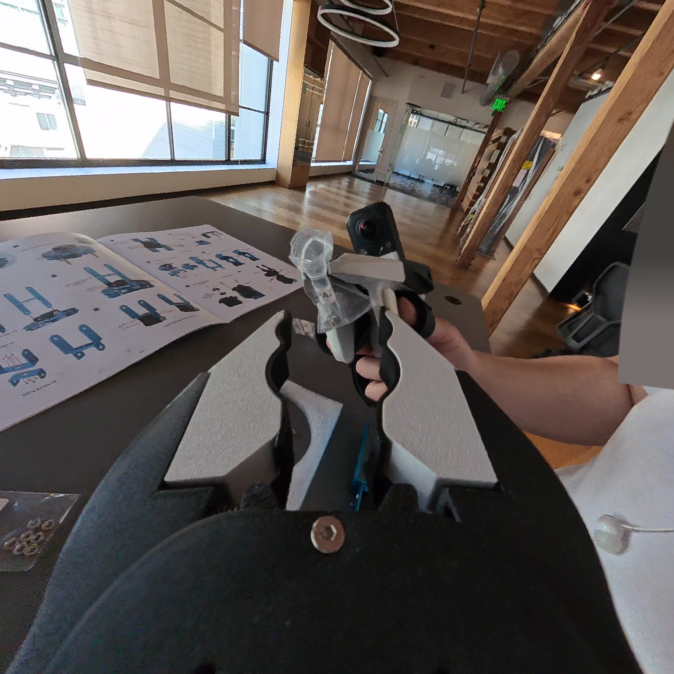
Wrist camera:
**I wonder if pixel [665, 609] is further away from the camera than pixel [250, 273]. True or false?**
False.

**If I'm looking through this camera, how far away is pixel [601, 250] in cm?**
387.0

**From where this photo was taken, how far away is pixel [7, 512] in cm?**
16.8

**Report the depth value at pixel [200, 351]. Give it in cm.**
30.8

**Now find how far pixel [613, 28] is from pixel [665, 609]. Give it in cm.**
633.8

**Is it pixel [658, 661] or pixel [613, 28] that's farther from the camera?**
pixel [613, 28]

